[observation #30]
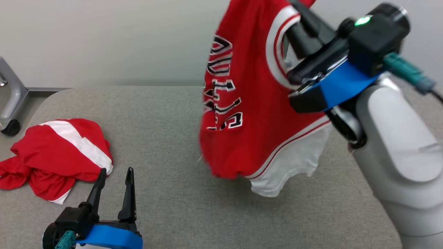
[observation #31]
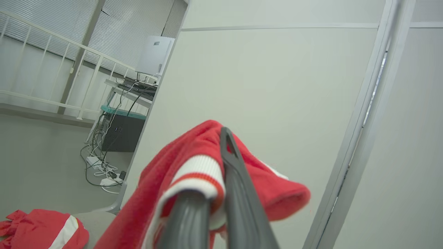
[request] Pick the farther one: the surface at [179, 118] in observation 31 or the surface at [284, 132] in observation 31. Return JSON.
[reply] {"value": "surface at [179, 118] in observation 31"}
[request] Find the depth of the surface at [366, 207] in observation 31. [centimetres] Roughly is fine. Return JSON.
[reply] {"value_cm": 46}
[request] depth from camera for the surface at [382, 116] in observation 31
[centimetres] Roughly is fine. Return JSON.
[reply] {"value_cm": 49}
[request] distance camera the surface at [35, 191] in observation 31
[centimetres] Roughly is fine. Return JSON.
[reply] {"value_cm": 100}
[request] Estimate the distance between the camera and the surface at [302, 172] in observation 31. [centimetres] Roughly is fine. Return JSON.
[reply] {"value_cm": 57}
